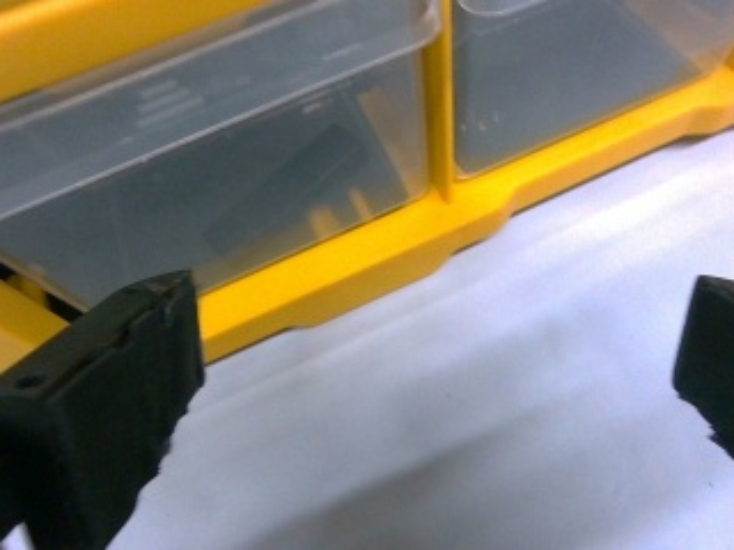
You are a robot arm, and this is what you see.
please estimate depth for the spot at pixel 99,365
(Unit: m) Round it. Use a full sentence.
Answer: The spot at pixel 99,365 has a depth from the camera of 0.07 metres.
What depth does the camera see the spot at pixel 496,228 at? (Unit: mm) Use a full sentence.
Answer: Relative to the camera, the spot at pixel 496,228 sits at a depth of 172 millimetres.
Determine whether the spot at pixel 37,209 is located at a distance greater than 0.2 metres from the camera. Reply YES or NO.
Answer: NO
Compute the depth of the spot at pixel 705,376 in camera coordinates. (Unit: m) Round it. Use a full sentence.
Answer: From where the picture was taken, the spot at pixel 705,376 is about 0.08 metres away.
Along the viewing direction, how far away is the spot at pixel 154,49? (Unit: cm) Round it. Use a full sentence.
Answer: The spot at pixel 154,49 appears at a camera distance of 9 centimetres.
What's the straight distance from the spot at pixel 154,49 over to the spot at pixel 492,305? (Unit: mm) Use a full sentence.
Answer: The 3D distance between the spot at pixel 154,49 and the spot at pixel 492,305 comes to 124 millimetres.
